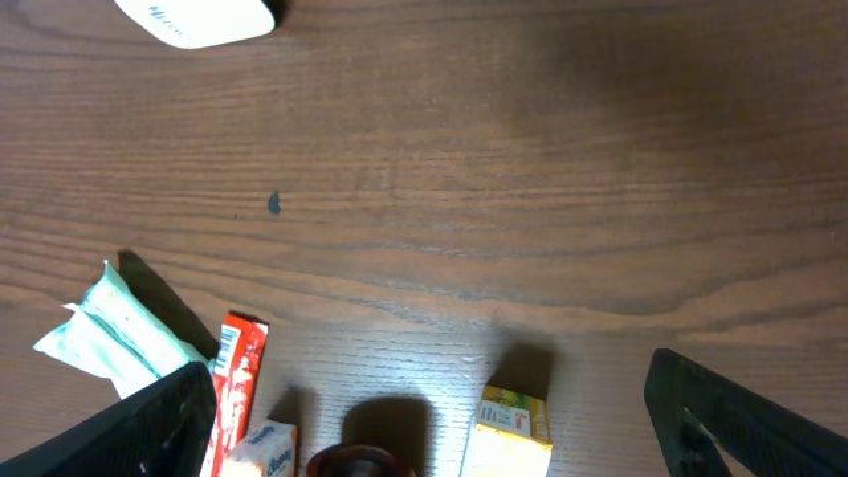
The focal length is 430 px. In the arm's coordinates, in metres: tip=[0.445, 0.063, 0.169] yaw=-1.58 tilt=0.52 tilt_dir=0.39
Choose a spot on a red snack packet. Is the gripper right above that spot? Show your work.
Red snack packet: at (243, 331)
Where the gripper would land: (482, 306)
Offset right in the picture ≈ -0.165 m
Offset up in the picture ≈ -0.023 m
Picture right, in the arm's axes = (cos(yaw), sin(yaw)) = (cos(-1.58), sin(-1.58)) = (-0.009, -1.000)
Picture up, in the arm's axes = (-sin(yaw), cos(yaw)) = (1.000, -0.009)
Move = offset right × picture right + offset up × picture up = -0.165 × (-0.009, -1.000) + (-0.023) × (1.000, -0.009) = (-0.022, 0.165) m
New position = tip + move = (0.445, 0.063) + (-0.022, 0.165) = (0.423, 0.228) m
Distance to move = √((-0.022)² + 0.165²) = 0.166 m
Lined up (within 0.02 m)? 0.166 ≥ 0.02, so no
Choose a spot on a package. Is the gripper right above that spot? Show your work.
Package: at (508, 445)
Where the gripper would land: (482, 306)
Offset right in the picture ≈ 0.017 m
Offset up in the picture ≈ -0.062 m
Picture right, in the arm's axes = (cos(yaw), sin(yaw)) = (cos(-1.58), sin(-1.58)) = (-0.009, -1.000)
Picture up, in the arm's axes = (-sin(yaw), cos(yaw)) = (1.000, -0.009)
Move = offset right × picture right + offset up × picture up = 0.017 × (-0.009, -1.000) + (-0.062) × (1.000, -0.009) = (-0.062, -0.016) m
New position = tip + move = (0.445, 0.063) + (-0.062, -0.016) = (0.383, 0.047) m
Distance to move = √((-0.062)² + (-0.016)²) = 0.064 m
Lined up (within 0.02 m)? 0.064 ≥ 0.02, so no
